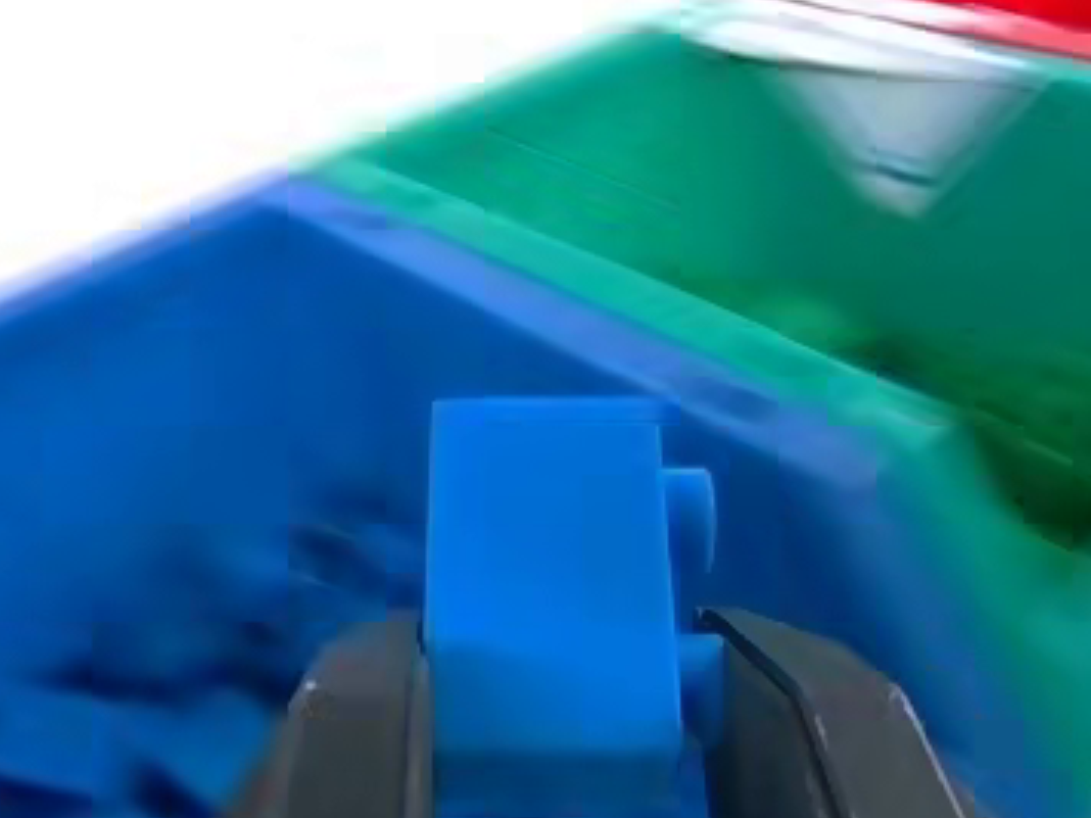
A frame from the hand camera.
How much jaw opening does the small blue block at (547, 577) require? (in mm) Digits only. -> 19
What depth would a depth sensor at the camera report for the small blue block at (547, 577)? (in mm) Digits only. -> 93
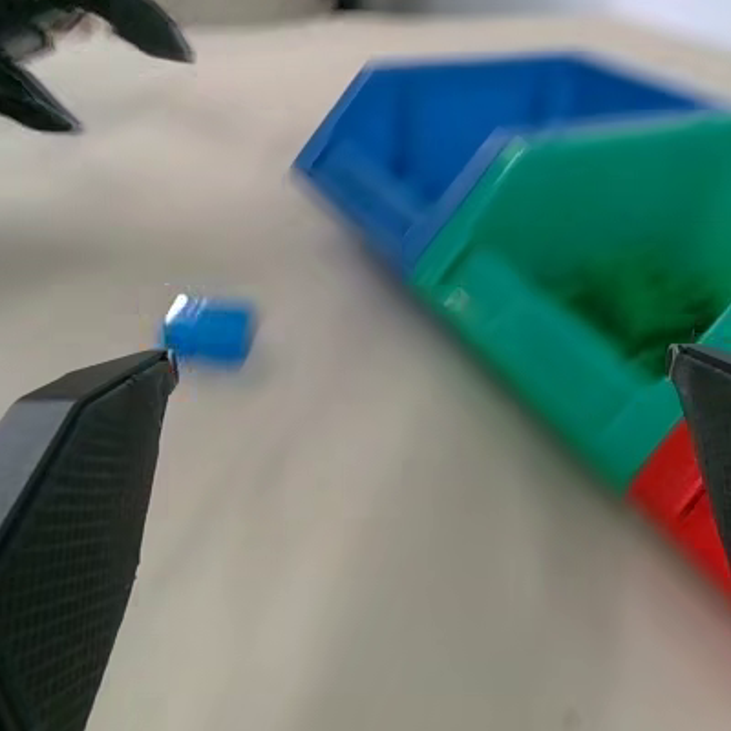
How much jaw opening does the block at (211, 329) require? (in mm) Digits only. -> 33
What depth would a depth sensor at the camera report for the block at (211, 329)? (in mm) Digits only. -> 264
